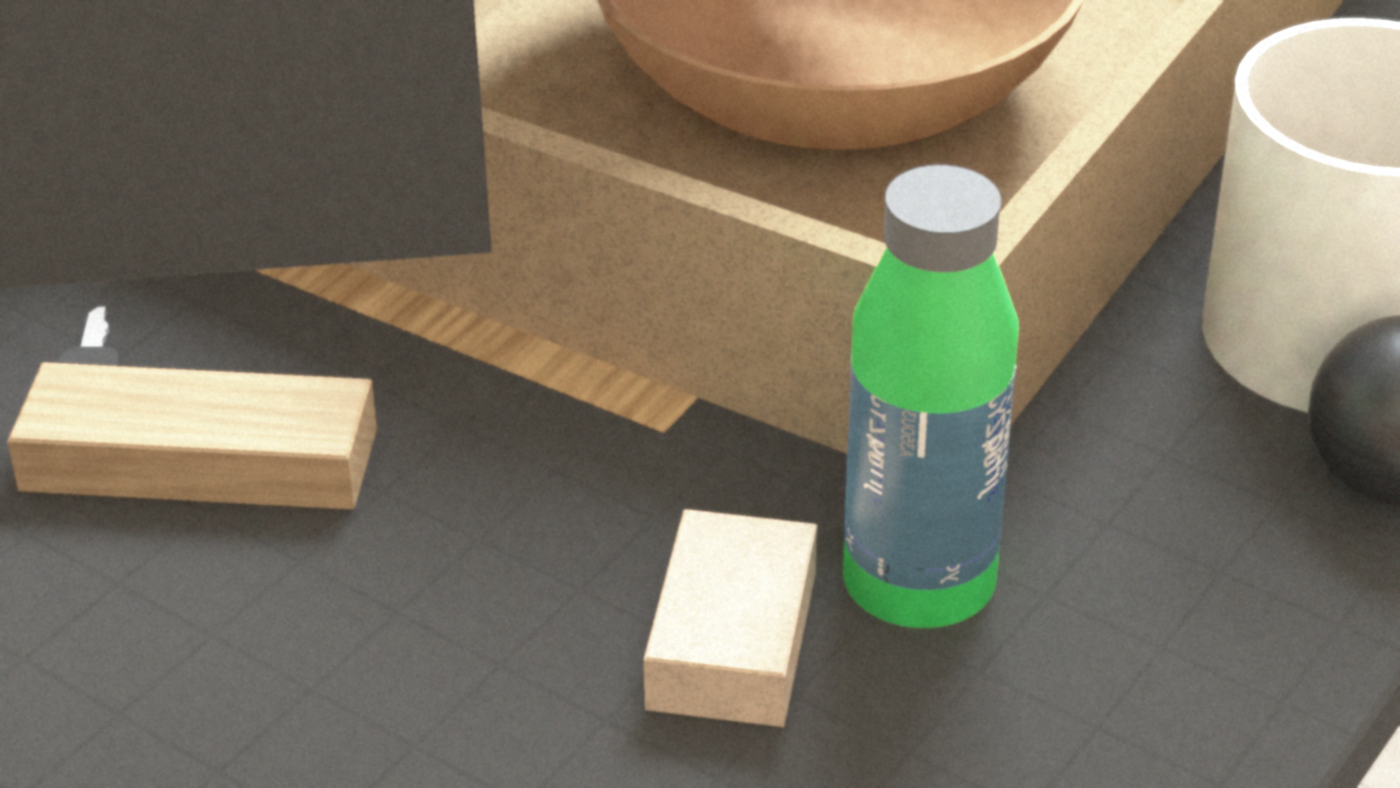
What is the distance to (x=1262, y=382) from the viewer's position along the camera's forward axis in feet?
2.773

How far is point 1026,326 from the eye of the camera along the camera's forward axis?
2.686 ft

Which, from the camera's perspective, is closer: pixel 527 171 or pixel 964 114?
pixel 527 171

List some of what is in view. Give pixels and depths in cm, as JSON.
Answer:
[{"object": "bottle", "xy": [930, 405], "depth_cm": 71.6}, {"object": "block", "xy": [194, 435], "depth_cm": 80.3}]

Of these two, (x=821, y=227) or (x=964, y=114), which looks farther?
(x=964, y=114)

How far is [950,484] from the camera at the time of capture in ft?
2.409

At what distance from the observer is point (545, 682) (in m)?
0.753

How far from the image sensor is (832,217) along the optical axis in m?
0.918

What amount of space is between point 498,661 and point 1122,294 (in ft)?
0.853

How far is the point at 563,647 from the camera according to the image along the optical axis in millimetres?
764

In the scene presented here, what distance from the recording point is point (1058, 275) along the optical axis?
0.830 metres

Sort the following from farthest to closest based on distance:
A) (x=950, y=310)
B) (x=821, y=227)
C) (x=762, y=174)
(x=762, y=174)
(x=821, y=227)
(x=950, y=310)

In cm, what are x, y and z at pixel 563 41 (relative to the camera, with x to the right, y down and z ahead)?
(-5.1, -13.2, 100.6)

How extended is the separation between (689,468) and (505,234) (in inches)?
3.90

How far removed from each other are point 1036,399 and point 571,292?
151 mm

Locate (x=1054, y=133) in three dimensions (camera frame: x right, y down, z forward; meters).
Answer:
(0.127, -0.093, 0.957)

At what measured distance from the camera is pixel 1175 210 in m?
0.922

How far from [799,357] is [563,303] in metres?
0.087
